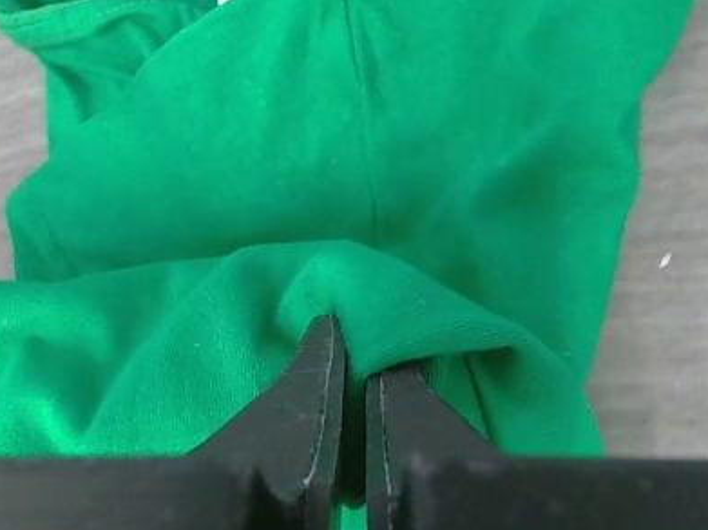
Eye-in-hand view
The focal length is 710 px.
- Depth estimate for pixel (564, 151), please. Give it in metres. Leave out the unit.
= 0.174
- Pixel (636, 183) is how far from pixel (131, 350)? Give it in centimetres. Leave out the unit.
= 12.8
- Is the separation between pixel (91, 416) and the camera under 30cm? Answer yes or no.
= yes
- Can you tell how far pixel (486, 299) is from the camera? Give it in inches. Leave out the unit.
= 7.2
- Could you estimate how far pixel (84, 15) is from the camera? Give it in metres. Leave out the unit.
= 0.229
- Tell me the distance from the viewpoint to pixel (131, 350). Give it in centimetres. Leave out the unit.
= 16.4
